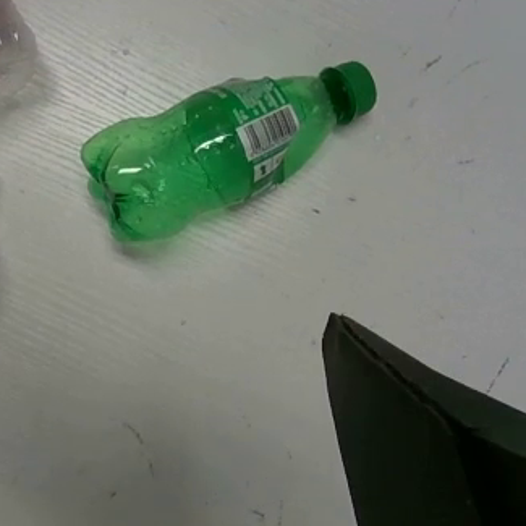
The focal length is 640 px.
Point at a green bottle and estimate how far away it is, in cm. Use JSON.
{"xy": [235, 138], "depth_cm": 29.7}
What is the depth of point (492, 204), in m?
0.365
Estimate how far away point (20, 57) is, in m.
0.312
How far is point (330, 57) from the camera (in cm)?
36.2
